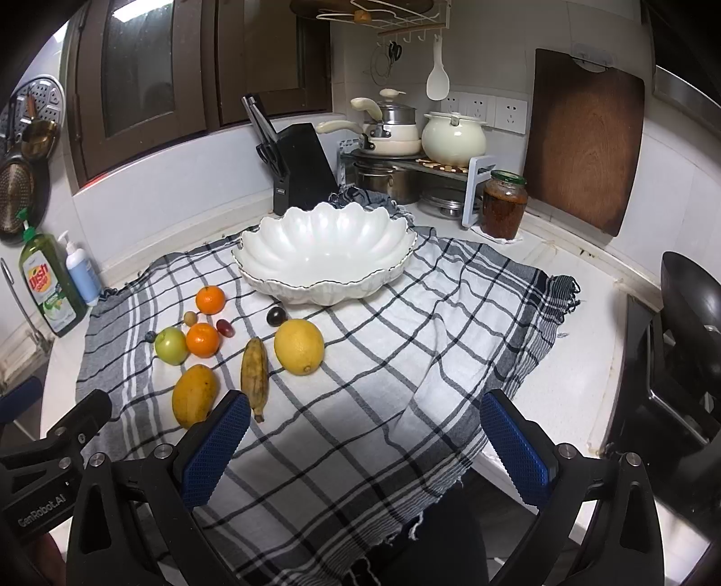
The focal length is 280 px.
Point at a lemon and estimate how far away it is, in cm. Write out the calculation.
Location: (298, 345)
Endpoints: (299, 319), (299, 375)
Apparent size = 375 − 319 = 56 px
Real size ≈ 6.0 cm
Distance from the camera = focal length × real size / apparent size = 280 × 6.0 / 56 = 30.0 cm
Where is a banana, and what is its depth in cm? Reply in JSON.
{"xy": [253, 369], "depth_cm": 27.8}
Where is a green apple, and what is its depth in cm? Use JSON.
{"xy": [171, 349], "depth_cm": 28.7}
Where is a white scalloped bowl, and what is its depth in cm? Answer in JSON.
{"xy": [326, 255], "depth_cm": 49.8}
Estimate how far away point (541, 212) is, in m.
0.579
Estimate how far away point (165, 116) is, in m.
0.401
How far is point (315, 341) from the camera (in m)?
0.286
